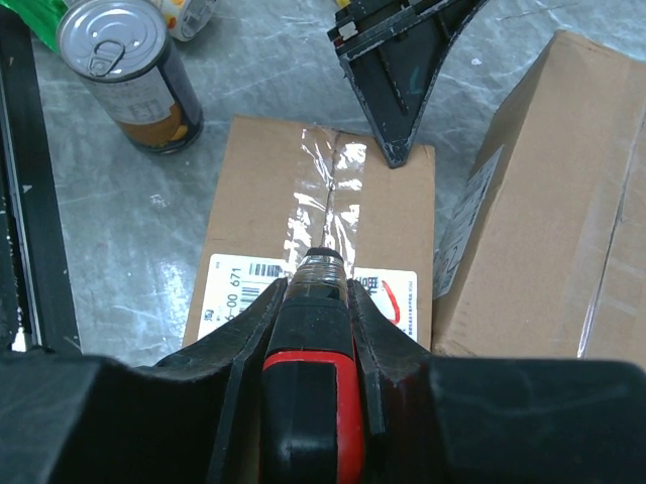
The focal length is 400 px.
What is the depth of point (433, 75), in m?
0.249
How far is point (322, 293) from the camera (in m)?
0.111
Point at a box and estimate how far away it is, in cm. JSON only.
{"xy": [301, 187], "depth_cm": 26.8}
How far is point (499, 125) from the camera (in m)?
0.354
